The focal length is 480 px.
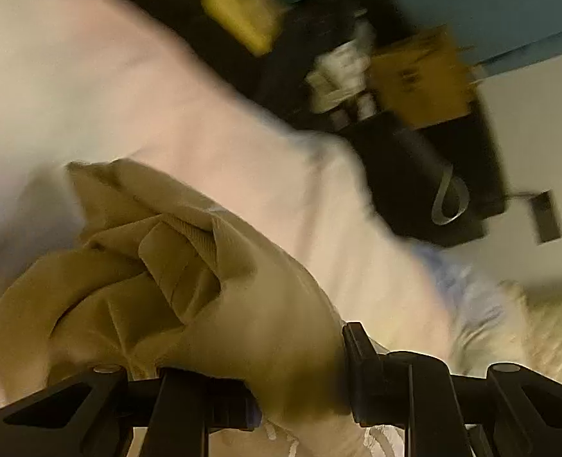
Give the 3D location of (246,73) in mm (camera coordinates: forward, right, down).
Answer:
(938, -71, -312)

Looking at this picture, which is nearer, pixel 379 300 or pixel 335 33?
pixel 379 300

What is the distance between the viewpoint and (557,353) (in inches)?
45.15

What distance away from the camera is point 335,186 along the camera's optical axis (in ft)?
2.009

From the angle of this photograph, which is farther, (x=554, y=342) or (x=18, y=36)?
(x=554, y=342)

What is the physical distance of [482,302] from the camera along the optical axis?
101.1 cm

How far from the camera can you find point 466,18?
4.727 feet

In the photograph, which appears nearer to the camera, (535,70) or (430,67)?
(430,67)

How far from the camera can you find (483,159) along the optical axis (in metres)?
1.460

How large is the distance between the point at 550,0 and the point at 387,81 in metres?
0.677

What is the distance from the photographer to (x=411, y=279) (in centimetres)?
76.4

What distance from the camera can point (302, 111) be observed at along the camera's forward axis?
3.524 feet

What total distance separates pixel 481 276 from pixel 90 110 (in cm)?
99.2

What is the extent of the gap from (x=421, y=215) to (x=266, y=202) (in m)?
0.774

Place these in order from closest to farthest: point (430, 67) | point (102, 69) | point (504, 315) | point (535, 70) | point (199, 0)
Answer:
point (102, 69) < point (199, 0) < point (504, 315) < point (430, 67) < point (535, 70)

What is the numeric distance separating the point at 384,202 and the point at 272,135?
2.005ft

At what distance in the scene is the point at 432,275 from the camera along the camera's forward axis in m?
0.991

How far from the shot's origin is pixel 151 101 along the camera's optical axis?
1.324 ft

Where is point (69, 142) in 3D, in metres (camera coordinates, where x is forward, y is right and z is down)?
(0.328, -0.157, -0.063)

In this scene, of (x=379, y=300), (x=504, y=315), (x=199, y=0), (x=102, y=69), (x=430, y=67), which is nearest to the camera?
(x=102, y=69)

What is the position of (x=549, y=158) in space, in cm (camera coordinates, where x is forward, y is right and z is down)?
(145.3, 91.6, -24.0)

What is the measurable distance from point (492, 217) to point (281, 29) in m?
0.986

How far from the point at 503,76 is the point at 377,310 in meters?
1.456
